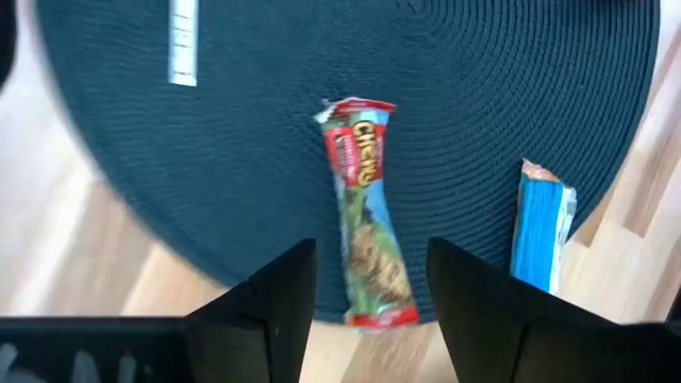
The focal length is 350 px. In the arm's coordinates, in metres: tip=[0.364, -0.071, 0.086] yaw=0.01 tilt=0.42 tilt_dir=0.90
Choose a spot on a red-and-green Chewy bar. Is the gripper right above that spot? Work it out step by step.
Red-and-green Chewy bar: pixel (366, 213)
Spot straight below the gripper: (316, 223)
Error right in the picture: about 0.025 m
Error up in the picture: about 0.007 m
Picture right, in the arm's axes = (cos(yaw), sin(yaw)) = (cos(0.01), sin(0.01)) = (1.000, 0.010)
Picture up, in the arm's axes = (-sin(yaw), cos(yaw)) = (-0.010, 1.000)
Move = error right * picture right + error up * picture up = 0.025 * (1.000, 0.010) + 0.007 * (-0.010, 1.000) = (0.025, 0.007) m
Target = tip + move = (0.364, -0.071) + (0.025, 0.007) = (0.389, -0.064) m
Length of the move = sqrt(0.025^2 + 0.007^2) = 0.026 m
Lined up (within 0.02 m)? 0.026 >= 0.02, so no
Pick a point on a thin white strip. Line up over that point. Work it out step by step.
Thin white strip: pixel (183, 43)
Spot straight below the gripper: (316, 223)
Error right in the picture: about -0.070 m
Error up in the picture: about 0.097 m
Picture right, in the arm's axes = (cos(yaw), sin(yaw)) = (cos(0.01), sin(0.01)) = (1.000, 0.010)
Picture up, in the arm's axes = (-sin(yaw), cos(yaw)) = (-0.010, 1.000)
Move = error right * picture right + error up * picture up = -0.070 * (1.000, 0.010) + 0.097 * (-0.010, 1.000) = (-0.071, 0.096) m
Target = tip + move = (0.364, -0.071) + (-0.071, 0.096) = (0.293, 0.025) m
Length of the move = sqrt((-0.071)^2 + 0.096^2) = 0.119 m
Lined up before moving (within 0.02 m)? 0.119 >= 0.02, so no
